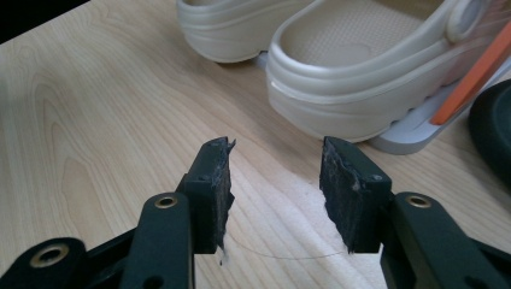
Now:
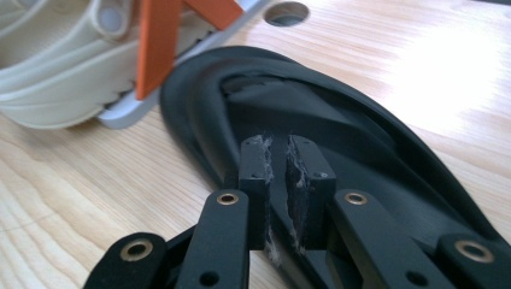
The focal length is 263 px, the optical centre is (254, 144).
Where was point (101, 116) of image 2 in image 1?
[384, 135]
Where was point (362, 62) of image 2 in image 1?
out of view
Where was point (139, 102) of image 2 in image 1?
[435, 128]
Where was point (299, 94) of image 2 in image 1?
out of view
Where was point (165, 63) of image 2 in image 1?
[485, 81]
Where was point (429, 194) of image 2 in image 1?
out of view
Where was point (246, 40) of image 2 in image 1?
out of view
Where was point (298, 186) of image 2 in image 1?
on the gripper
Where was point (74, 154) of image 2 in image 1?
hidden
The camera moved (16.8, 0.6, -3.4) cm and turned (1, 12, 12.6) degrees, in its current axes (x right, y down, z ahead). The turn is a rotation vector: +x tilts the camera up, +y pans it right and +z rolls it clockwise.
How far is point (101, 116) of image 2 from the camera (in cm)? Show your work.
In image 1: (384, 135)
Lens distortion: small
With the camera's turn undone = (384, 135) rotated by (-1, -12, -12.6) degrees = (317, 120)
Parallax in x = 317 − 101 = 216 px
Pixels from centre = 317 − 254 = 63 px
Depth = (focal length × move right − pixels from centre × move ahead) / parallax = (263 × 16.8 − 63 × (-3.4)) / 216 = (4418.4 − (-214.2)) / 216 = 4632.6 / 216 = 21.4 cm
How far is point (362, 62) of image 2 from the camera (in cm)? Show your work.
In image 1: out of view, so can't triangulate
Depth ≈ 22.6 cm
